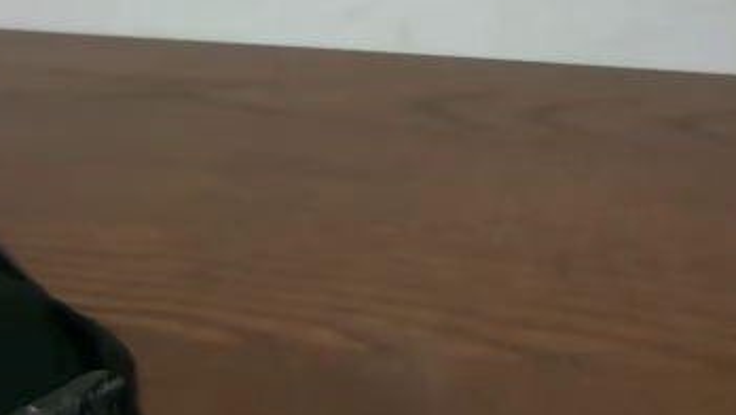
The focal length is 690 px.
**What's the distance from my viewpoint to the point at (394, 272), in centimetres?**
about 37.5 centimetres

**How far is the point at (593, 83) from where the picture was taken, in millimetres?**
about 566 millimetres

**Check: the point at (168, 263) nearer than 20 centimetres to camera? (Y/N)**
N

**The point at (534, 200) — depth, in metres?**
about 0.426 metres

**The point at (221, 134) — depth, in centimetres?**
about 50.3 centimetres

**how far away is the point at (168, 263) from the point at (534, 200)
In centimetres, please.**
about 21.6 centimetres

